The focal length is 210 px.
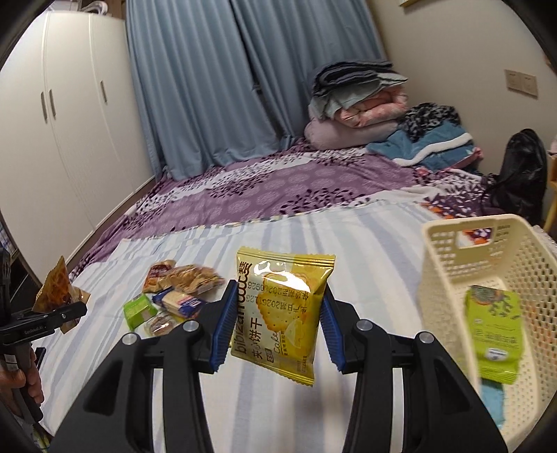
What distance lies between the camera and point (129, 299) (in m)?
0.382

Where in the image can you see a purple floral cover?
(279,188)

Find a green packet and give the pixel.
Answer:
[494, 331]

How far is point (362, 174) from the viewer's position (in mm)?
807

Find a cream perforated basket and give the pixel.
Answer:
(449, 279)

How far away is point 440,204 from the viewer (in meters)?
0.531

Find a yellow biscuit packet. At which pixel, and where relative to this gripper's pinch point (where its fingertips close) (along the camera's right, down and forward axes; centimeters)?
(279, 314), offset (0.0, 0.6, -2.7)

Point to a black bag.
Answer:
(522, 167)

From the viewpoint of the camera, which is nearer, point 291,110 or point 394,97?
point 394,97

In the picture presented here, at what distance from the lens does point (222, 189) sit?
103.9cm

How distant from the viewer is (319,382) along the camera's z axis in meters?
0.184

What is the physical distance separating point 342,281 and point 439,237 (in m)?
0.158

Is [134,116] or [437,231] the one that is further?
[134,116]

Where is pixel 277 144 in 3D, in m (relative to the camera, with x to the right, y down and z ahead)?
(0.003, -0.574, 1.357)

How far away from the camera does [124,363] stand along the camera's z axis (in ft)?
0.161

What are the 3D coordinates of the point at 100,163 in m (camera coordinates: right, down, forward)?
(-1.019, -0.379, 0.870)

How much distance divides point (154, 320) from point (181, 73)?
5.022 feet

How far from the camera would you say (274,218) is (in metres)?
0.685

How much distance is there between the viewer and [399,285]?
262 millimetres

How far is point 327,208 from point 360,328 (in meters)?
0.606

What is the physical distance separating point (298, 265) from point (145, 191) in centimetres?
154.0
